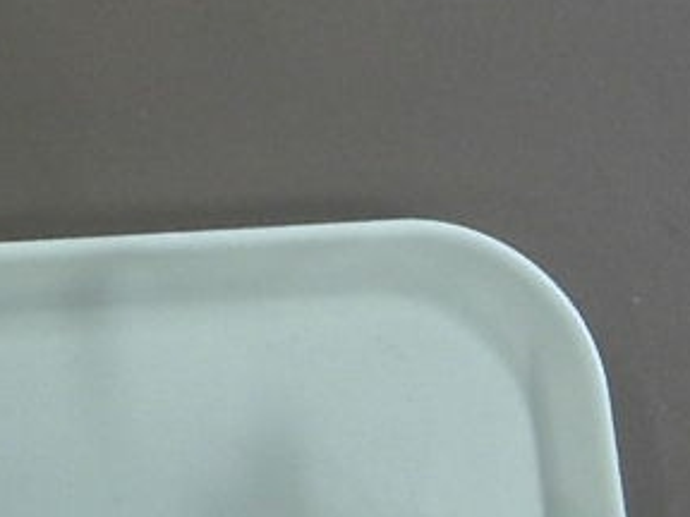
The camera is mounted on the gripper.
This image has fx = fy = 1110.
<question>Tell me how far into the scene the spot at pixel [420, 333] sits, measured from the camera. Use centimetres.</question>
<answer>Approx. 21.0 cm</answer>
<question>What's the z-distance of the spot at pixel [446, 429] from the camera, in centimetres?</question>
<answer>Approx. 20.8 cm</answer>
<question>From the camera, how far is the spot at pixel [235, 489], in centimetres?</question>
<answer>Approx. 19.9 cm</answer>
